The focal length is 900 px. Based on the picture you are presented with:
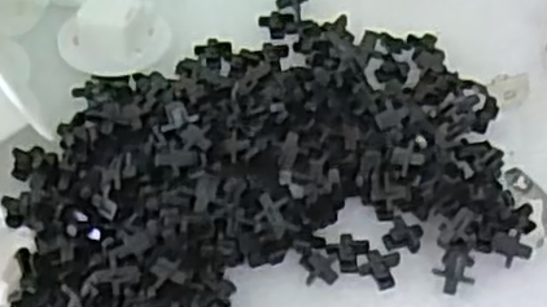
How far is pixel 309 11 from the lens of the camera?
28.0cm

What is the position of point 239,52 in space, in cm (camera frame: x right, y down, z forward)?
(-1.0, -3.0, 26.8)

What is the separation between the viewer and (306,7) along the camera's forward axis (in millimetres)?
281

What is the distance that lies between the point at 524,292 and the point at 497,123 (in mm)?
53

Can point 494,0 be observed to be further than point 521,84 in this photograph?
Yes

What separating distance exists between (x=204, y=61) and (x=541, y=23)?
4.18 inches

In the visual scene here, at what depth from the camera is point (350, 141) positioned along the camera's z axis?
243 millimetres

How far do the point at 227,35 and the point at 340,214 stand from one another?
0.070 m

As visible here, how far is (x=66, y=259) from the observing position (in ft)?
0.722

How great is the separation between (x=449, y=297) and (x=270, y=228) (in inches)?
1.91

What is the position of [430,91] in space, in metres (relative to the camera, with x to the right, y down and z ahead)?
(0.046, -0.018, 0.260)

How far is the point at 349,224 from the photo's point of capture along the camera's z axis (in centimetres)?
23.6

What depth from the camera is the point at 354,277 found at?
22.8 centimetres

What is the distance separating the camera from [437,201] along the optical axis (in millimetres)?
231

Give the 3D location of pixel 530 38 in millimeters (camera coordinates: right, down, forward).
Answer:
(80, -36, 276)

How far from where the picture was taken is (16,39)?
0.878 feet

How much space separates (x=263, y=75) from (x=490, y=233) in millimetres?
78

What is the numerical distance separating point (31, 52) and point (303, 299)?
112 millimetres

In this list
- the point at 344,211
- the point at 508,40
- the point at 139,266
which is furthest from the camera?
the point at 508,40

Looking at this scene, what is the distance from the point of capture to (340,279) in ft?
0.748

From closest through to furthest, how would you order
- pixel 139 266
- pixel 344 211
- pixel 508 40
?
pixel 139 266 < pixel 344 211 < pixel 508 40

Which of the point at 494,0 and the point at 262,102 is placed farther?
the point at 494,0

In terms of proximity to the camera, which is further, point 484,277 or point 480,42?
point 480,42
